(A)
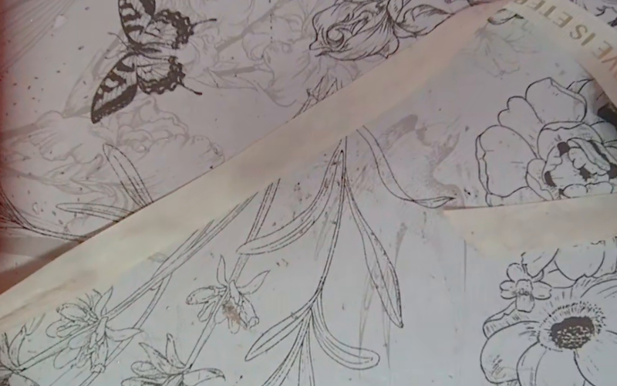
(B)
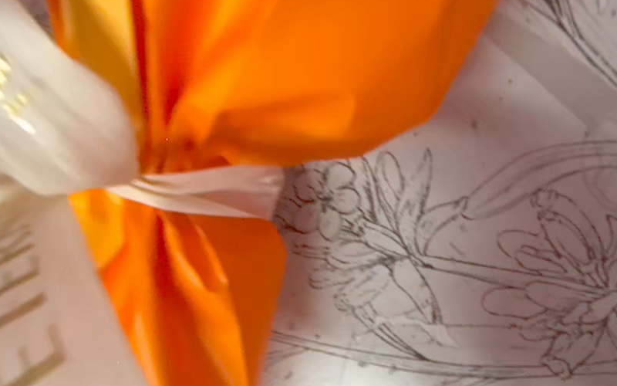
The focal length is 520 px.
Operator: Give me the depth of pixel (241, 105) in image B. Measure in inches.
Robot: roughly 4.2in
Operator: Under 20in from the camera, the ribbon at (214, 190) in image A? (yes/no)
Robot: yes
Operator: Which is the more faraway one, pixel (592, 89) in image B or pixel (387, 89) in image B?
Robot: pixel (592, 89) in image B
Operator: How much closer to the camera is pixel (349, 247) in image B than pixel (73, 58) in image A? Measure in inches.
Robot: 6.2in
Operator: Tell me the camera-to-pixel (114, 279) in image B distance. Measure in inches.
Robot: roughly 4.7in
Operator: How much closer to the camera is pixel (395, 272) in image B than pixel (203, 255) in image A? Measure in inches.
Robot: 5.4in
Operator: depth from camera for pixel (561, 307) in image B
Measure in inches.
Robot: roughly 5.7in
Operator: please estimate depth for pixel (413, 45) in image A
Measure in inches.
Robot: roughly 12.1in
